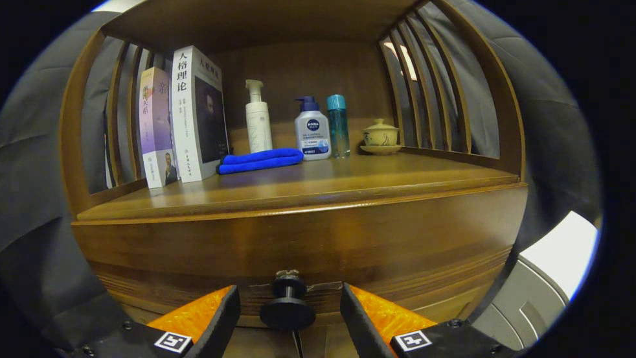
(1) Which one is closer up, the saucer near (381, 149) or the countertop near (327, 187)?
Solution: The countertop.
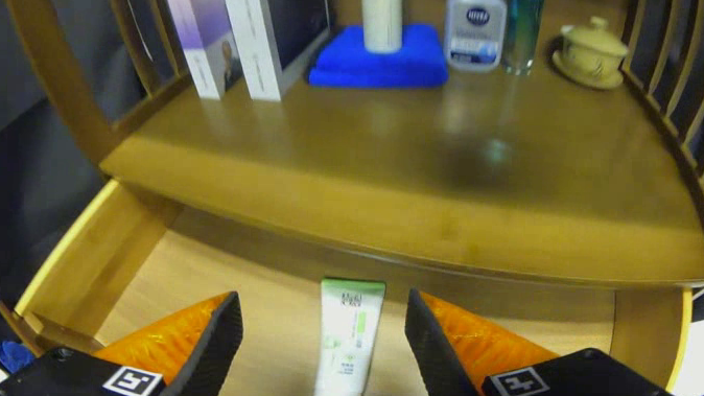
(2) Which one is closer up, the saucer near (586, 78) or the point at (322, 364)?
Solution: The point at (322, 364).
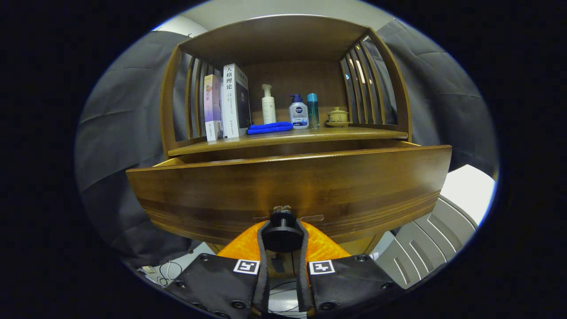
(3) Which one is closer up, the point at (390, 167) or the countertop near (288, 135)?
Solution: The point at (390, 167).
